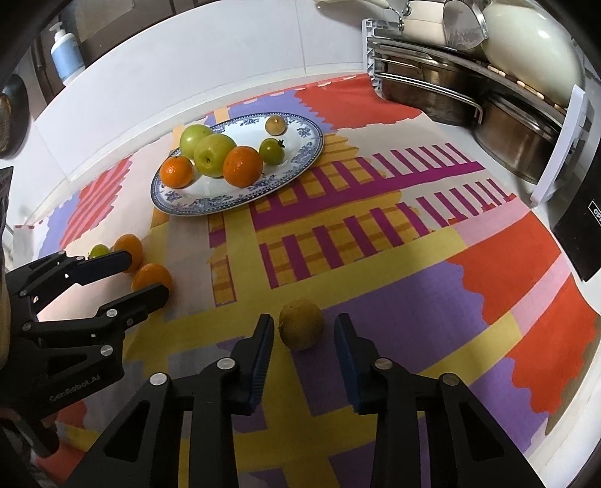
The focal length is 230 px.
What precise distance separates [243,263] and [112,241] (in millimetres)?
196

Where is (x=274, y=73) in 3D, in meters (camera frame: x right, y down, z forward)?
(-0.056, -0.353, 0.337)

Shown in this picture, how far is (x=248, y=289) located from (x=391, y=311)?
9.6 cm

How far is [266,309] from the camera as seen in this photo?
0.482ft

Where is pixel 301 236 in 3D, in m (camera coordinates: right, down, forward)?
(-0.002, -0.016, 0.176)

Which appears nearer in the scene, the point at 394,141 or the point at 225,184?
the point at 225,184

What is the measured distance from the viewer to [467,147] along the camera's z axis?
0.24m

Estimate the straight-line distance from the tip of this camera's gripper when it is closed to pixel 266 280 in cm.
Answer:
4.5

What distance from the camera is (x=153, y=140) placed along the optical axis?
343 mm

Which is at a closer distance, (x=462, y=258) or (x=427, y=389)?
(x=427, y=389)

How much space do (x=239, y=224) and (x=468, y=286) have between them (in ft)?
0.62

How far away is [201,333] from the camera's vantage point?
0.14 m

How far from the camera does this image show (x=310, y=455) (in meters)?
0.09

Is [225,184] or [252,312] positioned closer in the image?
[252,312]

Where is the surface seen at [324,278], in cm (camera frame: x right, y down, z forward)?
(1.4, 1.4, 15.5)

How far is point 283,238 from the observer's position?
0.582 ft

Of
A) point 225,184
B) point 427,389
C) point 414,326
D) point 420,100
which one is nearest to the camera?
point 427,389

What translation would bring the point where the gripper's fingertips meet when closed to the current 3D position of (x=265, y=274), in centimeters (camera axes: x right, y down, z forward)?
(-2.8, -2.5, 3.2)

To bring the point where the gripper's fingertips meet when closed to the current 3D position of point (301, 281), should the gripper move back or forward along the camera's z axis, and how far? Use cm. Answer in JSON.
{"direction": "forward", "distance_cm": 2.6}

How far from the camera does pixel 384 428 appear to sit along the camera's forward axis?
0.162 feet

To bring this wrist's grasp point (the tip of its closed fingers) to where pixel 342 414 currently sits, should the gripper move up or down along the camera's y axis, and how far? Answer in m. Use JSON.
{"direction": "down", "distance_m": 0.047}

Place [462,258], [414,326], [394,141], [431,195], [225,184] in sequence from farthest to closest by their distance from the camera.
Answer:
1. [394,141]
2. [225,184]
3. [431,195]
4. [462,258]
5. [414,326]

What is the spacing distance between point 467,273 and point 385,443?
144 mm

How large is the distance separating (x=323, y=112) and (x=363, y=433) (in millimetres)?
389

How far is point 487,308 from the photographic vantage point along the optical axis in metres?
0.12

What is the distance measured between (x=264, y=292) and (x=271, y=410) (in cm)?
7.7

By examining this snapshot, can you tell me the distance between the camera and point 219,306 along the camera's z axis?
5.95 inches
